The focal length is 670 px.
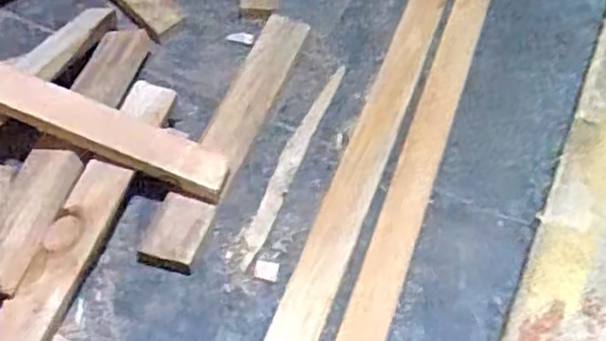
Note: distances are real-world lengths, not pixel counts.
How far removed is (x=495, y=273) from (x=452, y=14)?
0.27 metres

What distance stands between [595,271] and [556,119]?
170 millimetres

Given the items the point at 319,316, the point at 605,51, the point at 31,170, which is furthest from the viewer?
the point at 605,51

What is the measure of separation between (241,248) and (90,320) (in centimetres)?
12.7

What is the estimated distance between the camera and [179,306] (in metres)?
0.52

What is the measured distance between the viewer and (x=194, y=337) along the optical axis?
0.50 metres

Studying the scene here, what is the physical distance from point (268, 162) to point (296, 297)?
0.13 m

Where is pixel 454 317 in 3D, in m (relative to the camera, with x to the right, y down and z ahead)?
(0.115, 0.112, 0.516)

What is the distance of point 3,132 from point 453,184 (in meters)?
0.37

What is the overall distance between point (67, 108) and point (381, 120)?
10.52 inches

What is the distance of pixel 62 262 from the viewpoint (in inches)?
19.64

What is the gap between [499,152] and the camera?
1.963ft

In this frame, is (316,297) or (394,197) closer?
(316,297)

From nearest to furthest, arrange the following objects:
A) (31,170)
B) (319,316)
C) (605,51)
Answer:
(319,316)
(31,170)
(605,51)

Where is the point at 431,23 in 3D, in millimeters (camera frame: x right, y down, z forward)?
(125, -144, 660)

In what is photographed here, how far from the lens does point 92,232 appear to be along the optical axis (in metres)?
0.52

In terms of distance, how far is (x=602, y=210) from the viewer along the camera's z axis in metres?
0.55

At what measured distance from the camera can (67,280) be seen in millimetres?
495

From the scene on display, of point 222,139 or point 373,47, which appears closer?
point 222,139

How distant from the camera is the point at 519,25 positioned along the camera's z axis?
2.234ft

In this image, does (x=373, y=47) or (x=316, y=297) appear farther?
(x=373, y=47)

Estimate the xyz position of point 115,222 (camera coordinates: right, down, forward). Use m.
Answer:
(-0.149, 0.042, 0.534)

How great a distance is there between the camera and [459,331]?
51.0 centimetres
